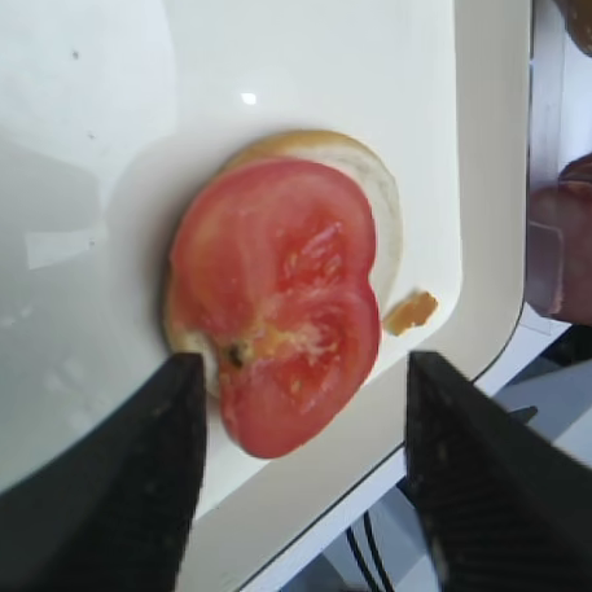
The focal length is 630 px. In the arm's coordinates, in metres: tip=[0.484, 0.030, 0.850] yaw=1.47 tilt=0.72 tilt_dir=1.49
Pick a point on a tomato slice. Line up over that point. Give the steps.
Tomato slice: at (276, 302)
Spot straight below the gripper: (157, 302)
Offset right in the image: about 0.023 m
Offset up in the image: about -0.001 m
Image right, in the arm's axes = (cos(yaw), sin(yaw)) = (cos(1.47), sin(1.47)) = (0.101, 0.995)
Image up, in the arm's axes = (-sin(yaw), cos(yaw)) = (-0.995, 0.101)
Move = offset right * image right + offset up * image up = 0.023 * (0.101, 0.995) + (-0.001) * (-0.995, 0.101) = (0.003, 0.023) m
Goal = tip + move = (0.484, 0.030) + (0.003, 0.023) = (0.487, 0.053) m
Length of the move = sqrt(0.003^2 + 0.023^2) = 0.023 m
Lined up before moving (within 0.02 m)? 0.023 >= 0.02, so no
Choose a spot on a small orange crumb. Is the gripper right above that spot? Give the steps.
Small orange crumb: at (411, 311)
Spot straight below the gripper: (157, 302)
Offset right in the image: about 0.110 m
Offset up in the image: about -0.041 m
Image right, in the arm's axes = (cos(yaw), sin(yaw)) = (cos(1.47), sin(1.47)) = (0.101, 0.995)
Image up, in the arm's axes = (-sin(yaw), cos(yaw)) = (-0.995, 0.101)
Move = offset right * image right + offset up * image up = 0.110 * (0.101, 0.995) + (-0.041) * (-0.995, 0.101) = (0.052, 0.105) m
Goal = tip + move = (0.484, 0.030) + (0.052, 0.105) = (0.536, 0.135) m
Length of the move = sqrt(0.052^2 + 0.105^2) = 0.117 m
Lined up (within 0.02 m)? 0.117 >= 0.02, so no
